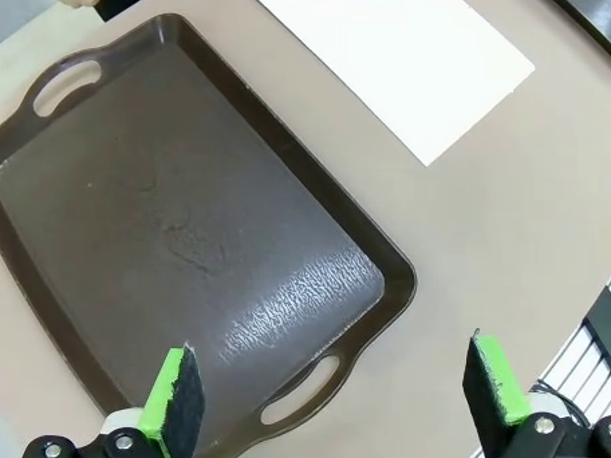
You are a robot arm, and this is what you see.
Q: dist the surface at column 268, row 115 to the surface at column 244, row 91? Answer in a sentence.
A: The estimated distance from the surface at column 244, row 91 to the surface at column 268, row 115 is 3.6 centimeters.
Q: dist the surface at column 212, row 181 to the surface at column 19, row 297? Answer in a sentence.
A: The estimated distance from the surface at column 19, row 297 to the surface at column 212, row 181 is 22.4 centimeters.
Q: dist the surface at column 105, row 311 to the surface at column 276, row 81? Answer in a sentence.
A: The estimated distance from the surface at column 276, row 81 to the surface at column 105, row 311 is 28.5 centimeters.
Q: Estimate the distance from the camera to the surface at column 19, row 297. Answer in a sentence.
A: Relative to the camera, the surface at column 19, row 297 sits at a depth of 41.1 centimeters.
Q: Tell me which of the surface at column 276, row 81 and the surface at column 105, row 311 sits nearer to the lens. Answer in a sentence.
A: When the surface at column 276, row 81 and the surface at column 105, row 311 are compared by distance to the camera, the closer is the surface at column 105, row 311.
Q: What's the z-distance of the surface at column 212, row 181 from the camera? Answer in a sentence.
A: The surface at column 212, row 181 has a depth from the camera of 44.8 centimeters.
Q: What's the distance from my viewpoint to the surface at column 244, row 91? Answer in a sentence.
A: The surface at column 244, row 91 is at a depth of 45.4 centimeters.
Q: How far away from the viewer does the surface at column 268, row 115 sit? Answer in a sentence.
A: The estimated depth of the surface at column 268, row 115 from the camera is 44.8 centimeters.
